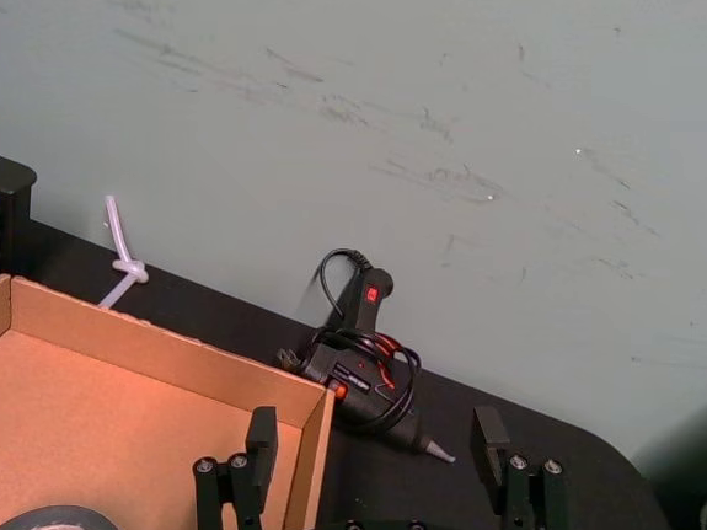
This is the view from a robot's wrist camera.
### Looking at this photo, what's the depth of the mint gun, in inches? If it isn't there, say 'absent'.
absent

### Need depth of the black glue gun from the camera. Measure in inches. If it isn't there, say 'absent'.
12.5 in.

### Has the spot at <499, 324> got more than 9.4 in of space between it and the camera?
Yes.

